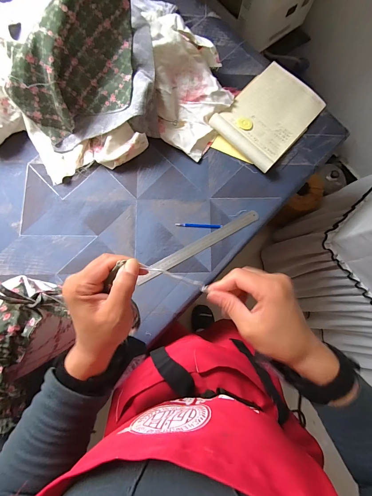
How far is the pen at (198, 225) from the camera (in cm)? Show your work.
Edge pixels: (175, 224), (221, 227)
Actual size across the view ~ 10.9 cm
Size in the image = sqrt((221 - 175)**2 + (227 - 224)**2) = 46 px
Focal length ~ 260 px
Distance from the camera = focal length * actual size / size in the image = 260 * 10.9 / 46 = 61.6 cm
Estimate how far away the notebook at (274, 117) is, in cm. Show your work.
Edge pixels: (298, 79), (231, 150)
Actual size across the view ~ 24.6 cm
Size in the image = sqrt((298 - 231)**2 + (150 - 79)**2) = 98 px
Distance from the camera = focal length * actual size / size in the image = 260 * 24.6 / 98 = 65.3 cm
